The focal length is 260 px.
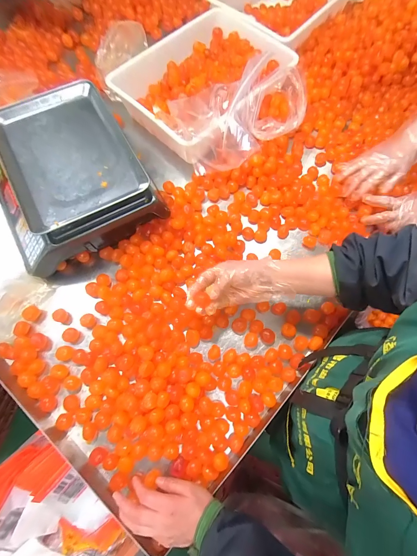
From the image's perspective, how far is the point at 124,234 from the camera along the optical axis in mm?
602

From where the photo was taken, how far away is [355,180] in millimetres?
607

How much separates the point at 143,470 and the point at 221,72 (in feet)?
3.09

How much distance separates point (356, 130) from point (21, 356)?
3.155ft

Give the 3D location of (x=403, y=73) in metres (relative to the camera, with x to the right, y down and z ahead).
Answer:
(0.556, -0.578, 0.741)

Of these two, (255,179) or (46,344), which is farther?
(255,179)

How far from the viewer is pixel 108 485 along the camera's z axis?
456 mm

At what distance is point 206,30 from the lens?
2.570 ft

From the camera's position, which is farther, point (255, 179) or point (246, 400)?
point (255, 179)

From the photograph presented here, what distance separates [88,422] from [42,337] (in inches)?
7.77

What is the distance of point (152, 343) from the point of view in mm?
535

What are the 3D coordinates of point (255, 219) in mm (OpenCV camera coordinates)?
(117, -141, 643)

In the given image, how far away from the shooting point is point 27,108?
0.59m

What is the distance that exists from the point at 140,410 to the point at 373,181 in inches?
27.40

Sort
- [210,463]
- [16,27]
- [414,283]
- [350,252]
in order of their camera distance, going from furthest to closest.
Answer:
[16,27]
[210,463]
[350,252]
[414,283]

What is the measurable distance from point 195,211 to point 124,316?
0.992ft

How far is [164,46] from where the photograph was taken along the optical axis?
29.02 inches

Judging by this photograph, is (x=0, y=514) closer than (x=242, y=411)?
No

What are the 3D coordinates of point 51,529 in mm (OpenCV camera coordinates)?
(-369, 595, 611)

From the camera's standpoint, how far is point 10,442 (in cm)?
129.7

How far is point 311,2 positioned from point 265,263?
0.97m

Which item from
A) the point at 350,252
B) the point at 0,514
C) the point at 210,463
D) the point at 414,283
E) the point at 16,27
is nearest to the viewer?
the point at 414,283

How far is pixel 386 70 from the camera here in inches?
29.43
